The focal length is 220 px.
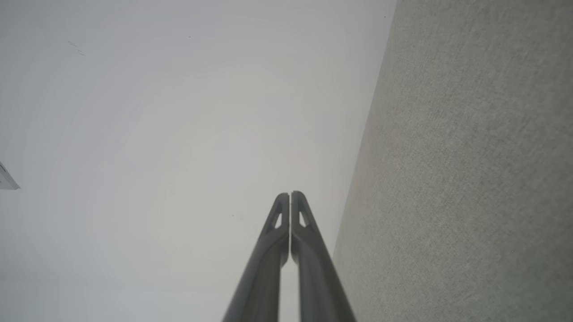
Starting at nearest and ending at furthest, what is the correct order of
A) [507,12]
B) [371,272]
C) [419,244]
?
[507,12] < [419,244] < [371,272]

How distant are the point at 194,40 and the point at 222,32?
0.059 meters

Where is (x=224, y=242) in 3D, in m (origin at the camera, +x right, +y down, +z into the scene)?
(-0.196, 0.259, 0.696)

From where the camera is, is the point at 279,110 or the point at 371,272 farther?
the point at 279,110

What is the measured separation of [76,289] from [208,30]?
0.970 meters

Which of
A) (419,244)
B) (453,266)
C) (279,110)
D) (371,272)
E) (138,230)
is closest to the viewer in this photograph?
(453,266)

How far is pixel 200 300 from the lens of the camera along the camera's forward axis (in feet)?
2.622

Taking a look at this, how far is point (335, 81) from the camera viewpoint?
1.669 ft

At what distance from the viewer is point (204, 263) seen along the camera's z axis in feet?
2.396

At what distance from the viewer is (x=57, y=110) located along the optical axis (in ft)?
1.617

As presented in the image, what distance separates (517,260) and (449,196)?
0.059 m

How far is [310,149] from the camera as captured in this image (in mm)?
569

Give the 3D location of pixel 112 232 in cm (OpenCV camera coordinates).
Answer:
(-52.4, 21.7, 65.1)

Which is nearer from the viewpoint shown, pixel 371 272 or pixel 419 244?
pixel 419 244

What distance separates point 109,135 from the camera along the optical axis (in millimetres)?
528

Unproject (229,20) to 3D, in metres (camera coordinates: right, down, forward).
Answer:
(-0.115, -0.285, 0.441)

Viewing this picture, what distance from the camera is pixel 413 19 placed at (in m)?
0.239

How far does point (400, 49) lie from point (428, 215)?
0.655 feet

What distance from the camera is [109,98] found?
0.491 meters

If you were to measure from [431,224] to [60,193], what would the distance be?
84.6cm

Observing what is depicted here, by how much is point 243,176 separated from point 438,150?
0.480 metres

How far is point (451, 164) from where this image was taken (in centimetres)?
17.1

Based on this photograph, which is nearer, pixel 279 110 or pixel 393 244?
pixel 393 244
